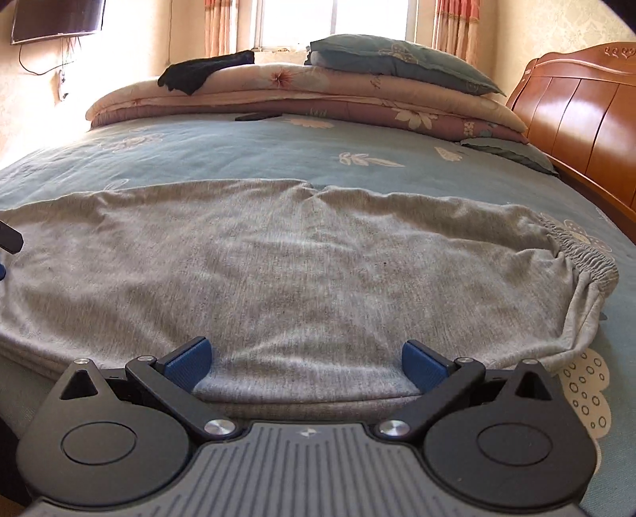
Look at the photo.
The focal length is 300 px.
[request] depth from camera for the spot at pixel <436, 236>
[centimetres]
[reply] Approx. 23.5 centimetres.
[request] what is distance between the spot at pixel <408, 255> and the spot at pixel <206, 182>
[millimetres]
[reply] Approx. 225 millimetres.
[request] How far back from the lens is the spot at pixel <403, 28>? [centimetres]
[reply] Approx. 175.8 centimetres.
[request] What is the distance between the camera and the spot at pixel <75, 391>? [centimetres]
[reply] Approx. 6.3 centimetres.
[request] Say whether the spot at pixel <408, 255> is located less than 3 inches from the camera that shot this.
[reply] No.
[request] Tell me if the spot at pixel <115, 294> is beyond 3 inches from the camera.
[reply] Yes.
